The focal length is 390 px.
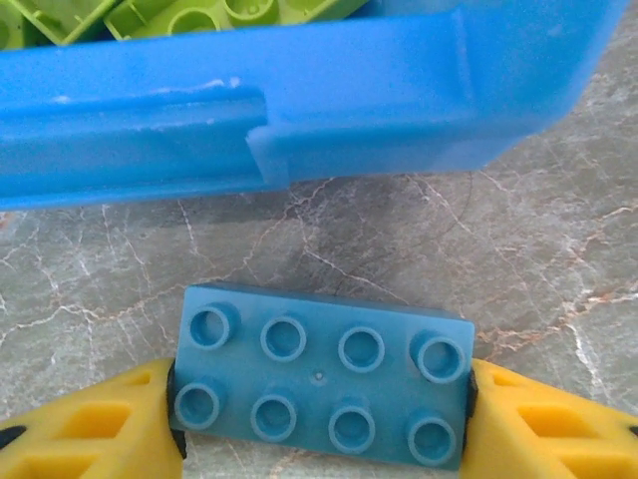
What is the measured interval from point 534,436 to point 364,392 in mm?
32

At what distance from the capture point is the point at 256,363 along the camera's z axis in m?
0.08

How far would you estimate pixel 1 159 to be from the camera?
0.06 meters

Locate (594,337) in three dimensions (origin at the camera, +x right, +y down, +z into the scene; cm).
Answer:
(7.0, 2.6, 10.0)

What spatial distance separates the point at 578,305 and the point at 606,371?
0.02 m

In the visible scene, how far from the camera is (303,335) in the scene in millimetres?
79

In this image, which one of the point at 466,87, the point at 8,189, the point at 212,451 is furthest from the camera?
the point at 212,451

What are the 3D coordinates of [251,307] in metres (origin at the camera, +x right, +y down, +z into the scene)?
(-0.015, 0.015, 0.083)

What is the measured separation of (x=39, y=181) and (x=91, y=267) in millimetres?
42

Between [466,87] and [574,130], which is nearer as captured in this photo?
[466,87]

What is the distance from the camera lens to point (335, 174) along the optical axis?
0.07 m

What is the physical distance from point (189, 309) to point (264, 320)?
0.054ft

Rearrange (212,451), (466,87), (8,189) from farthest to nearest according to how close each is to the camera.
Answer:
(212,451) > (8,189) > (466,87)

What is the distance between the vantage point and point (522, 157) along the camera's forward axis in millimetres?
104

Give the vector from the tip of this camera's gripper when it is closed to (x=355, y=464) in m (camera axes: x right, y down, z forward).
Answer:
(0.008, 0.024, 0.007)

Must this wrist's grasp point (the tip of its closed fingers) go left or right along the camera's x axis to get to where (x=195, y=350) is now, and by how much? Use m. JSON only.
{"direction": "left", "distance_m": 0.027}

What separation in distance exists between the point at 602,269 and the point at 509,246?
0.081 ft

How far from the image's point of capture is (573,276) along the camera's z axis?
0.10 m

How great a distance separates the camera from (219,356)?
0.269 feet

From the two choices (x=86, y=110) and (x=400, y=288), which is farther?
(x=400, y=288)

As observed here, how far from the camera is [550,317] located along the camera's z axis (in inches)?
3.98

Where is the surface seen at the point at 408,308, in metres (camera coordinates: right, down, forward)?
(0.020, 0.017, 0.091)

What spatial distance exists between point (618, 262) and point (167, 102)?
11.3 cm

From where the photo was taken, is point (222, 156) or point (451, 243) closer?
point (222, 156)

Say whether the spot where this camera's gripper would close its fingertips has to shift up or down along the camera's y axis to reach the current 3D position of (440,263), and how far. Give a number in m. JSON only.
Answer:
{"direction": "up", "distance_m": 0.028}

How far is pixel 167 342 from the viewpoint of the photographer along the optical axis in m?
0.10

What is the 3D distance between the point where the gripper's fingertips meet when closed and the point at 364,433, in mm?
17
